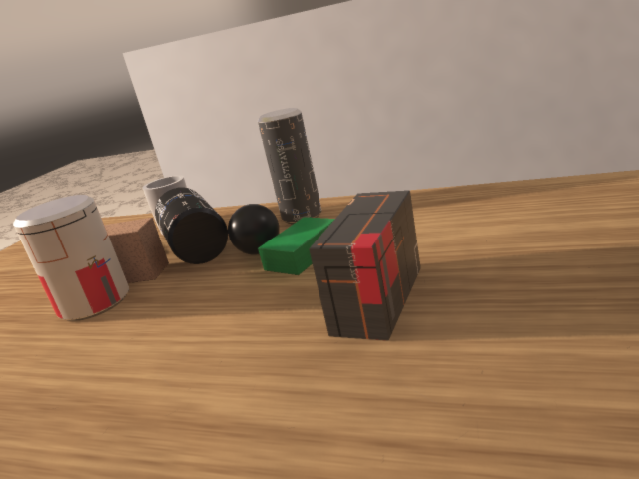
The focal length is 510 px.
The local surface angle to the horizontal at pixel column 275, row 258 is 90°.
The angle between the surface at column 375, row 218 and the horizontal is 0°.
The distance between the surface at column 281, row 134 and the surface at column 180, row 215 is 146 mm.
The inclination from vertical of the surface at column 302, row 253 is 1°.
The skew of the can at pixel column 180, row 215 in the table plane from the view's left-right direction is 65°.
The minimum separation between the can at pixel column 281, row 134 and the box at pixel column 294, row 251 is 47 mm.
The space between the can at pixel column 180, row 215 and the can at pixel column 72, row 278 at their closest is 54 mm.
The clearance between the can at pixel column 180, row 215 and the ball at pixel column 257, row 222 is 5 mm.
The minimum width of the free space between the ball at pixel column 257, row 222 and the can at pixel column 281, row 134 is 45 mm.
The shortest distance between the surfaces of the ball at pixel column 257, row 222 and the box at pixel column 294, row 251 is 9 mm.
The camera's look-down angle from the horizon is 23°.
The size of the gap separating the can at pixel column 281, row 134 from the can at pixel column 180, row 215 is 76 mm.
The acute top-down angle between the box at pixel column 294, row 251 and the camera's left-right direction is 56°.
